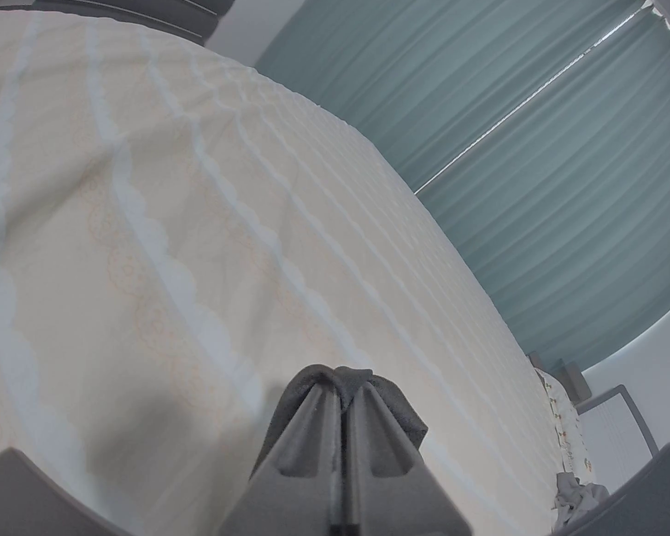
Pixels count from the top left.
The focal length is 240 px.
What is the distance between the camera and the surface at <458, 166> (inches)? 46.6
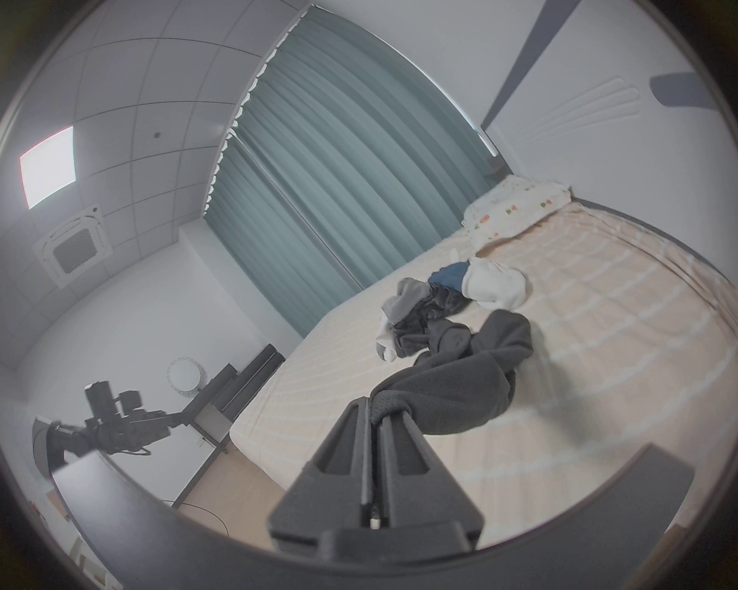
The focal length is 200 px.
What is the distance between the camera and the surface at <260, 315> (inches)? 111.7
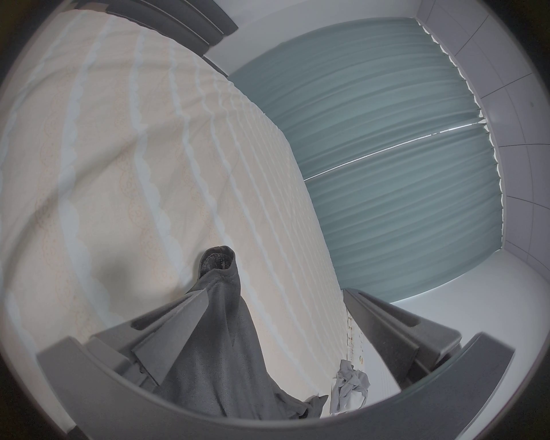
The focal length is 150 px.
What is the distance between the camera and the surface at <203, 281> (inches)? 4.0
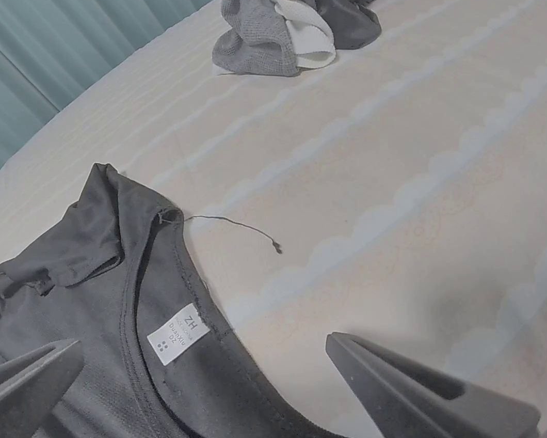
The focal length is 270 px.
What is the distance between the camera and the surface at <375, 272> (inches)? 5.0
